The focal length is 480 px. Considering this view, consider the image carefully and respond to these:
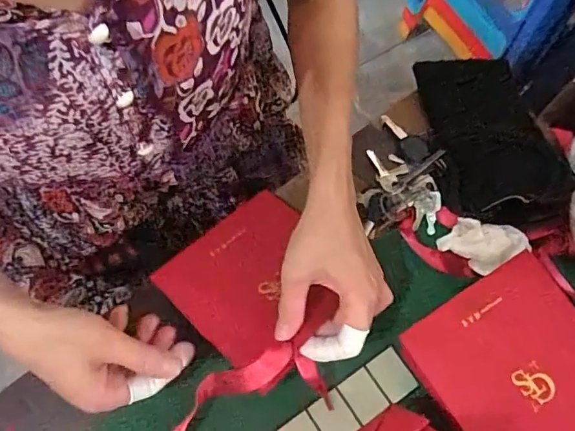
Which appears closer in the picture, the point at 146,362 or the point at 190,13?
the point at 190,13

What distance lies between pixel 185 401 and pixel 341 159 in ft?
0.77

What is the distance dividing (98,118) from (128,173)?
0.07m

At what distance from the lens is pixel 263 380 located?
14.43 inches

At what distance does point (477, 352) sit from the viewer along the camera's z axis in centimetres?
39.4

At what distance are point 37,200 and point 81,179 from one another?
0.166 feet

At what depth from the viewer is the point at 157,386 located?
370mm

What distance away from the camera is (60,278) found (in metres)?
0.52

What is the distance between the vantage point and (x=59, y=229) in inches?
16.24

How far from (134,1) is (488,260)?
1.148ft

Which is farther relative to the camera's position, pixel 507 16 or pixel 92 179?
pixel 507 16

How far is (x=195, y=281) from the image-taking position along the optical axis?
0.42m

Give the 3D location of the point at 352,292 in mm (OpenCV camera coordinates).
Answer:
(47, 56, 354)

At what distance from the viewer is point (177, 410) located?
0.40m

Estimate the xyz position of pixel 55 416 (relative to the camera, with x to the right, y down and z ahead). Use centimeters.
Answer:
(-18.7, 16.3, 39.1)

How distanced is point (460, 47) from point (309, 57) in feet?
2.41

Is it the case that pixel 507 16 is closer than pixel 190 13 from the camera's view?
No

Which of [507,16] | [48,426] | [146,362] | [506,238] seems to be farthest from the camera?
[507,16]

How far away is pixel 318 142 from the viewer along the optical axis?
1.292ft

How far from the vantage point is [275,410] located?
1.336 ft

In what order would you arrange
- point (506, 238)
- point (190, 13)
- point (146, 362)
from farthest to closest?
1. point (506, 238)
2. point (146, 362)
3. point (190, 13)

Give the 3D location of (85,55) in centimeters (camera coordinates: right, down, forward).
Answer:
(-11.5, -9.1, 27.7)

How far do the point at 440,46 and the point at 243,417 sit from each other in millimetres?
1001
